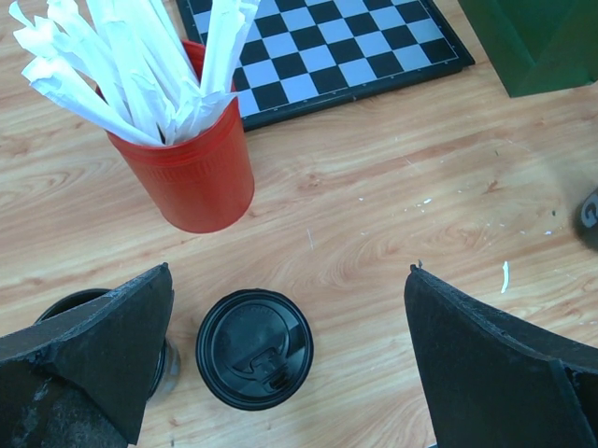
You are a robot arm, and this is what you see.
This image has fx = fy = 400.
depth to the spot at (522,221)	42 cm
the spot at (47,90) z distance from camera	22 cm
distance from camera to the spot at (455,87)	50 cm
real distance the spot at (594,152) to the spot at (45,372)	55 cm
distance camera to the spot at (172,158)	29 cm
depth reading for the spot at (594,152)	46 cm
